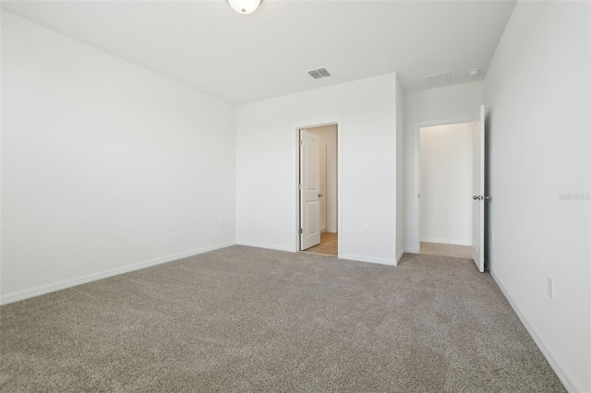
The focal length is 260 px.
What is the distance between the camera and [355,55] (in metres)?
2.97

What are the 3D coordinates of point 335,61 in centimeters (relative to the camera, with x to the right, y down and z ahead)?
(49, -164, 311)

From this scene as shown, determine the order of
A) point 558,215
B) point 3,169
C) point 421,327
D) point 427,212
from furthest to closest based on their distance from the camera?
1. point 427,212
2. point 3,169
3. point 421,327
4. point 558,215

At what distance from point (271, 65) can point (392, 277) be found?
116 inches

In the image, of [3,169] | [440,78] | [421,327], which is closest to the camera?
[421,327]

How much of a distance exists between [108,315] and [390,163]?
3350mm

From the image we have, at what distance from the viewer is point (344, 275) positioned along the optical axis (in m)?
2.99

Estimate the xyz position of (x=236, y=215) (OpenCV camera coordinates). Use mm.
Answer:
(-1089, 351, 4766)

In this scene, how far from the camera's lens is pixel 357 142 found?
11.9 feet

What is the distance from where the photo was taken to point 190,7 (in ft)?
7.25

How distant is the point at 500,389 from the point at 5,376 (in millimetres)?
2514

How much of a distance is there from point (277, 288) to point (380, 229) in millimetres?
1684

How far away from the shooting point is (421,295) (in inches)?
93.7

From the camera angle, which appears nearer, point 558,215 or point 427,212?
point 558,215

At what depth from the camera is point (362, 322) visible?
1.90 meters

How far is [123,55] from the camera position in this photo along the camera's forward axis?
3002 mm

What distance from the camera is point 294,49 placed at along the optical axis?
2.86 meters

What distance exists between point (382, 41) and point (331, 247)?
10.3ft

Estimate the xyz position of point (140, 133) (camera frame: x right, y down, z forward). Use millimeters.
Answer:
(-1977, -809, 3281)

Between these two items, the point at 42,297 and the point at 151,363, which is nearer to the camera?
the point at 151,363

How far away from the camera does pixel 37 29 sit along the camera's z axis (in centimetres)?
243

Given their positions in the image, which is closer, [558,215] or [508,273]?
[558,215]

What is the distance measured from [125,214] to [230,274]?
1488 millimetres
